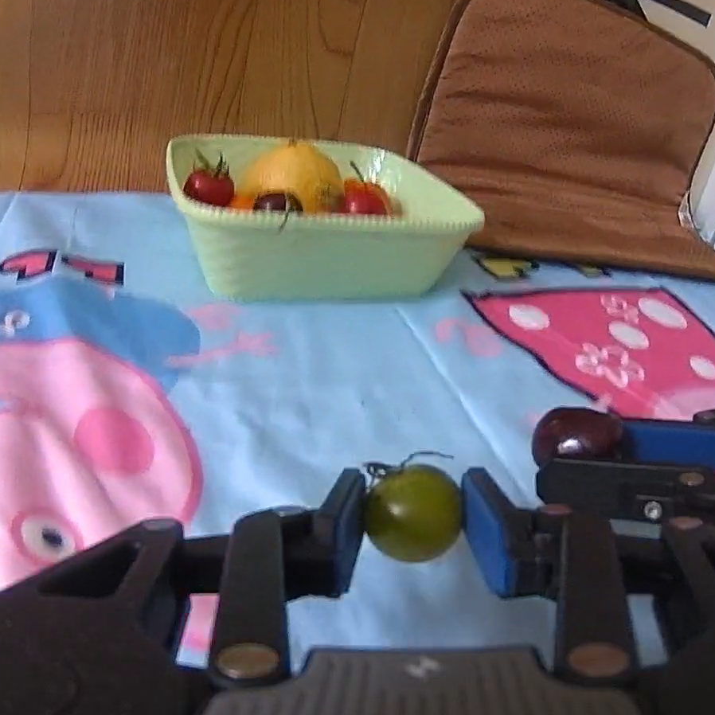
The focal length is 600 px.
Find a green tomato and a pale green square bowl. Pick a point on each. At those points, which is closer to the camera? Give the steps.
Green tomato: at (412, 514), depth ≈ 14.2 cm
Pale green square bowl: at (327, 255), depth ≈ 28.9 cm
Compare the depths: 14.2 < 28.9
Closer: green tomato
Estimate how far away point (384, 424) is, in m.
0.24
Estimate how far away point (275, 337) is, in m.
0.28
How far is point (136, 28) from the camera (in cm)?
36.2
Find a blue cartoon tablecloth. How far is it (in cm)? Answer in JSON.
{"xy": [327, 371], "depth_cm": 26.2}
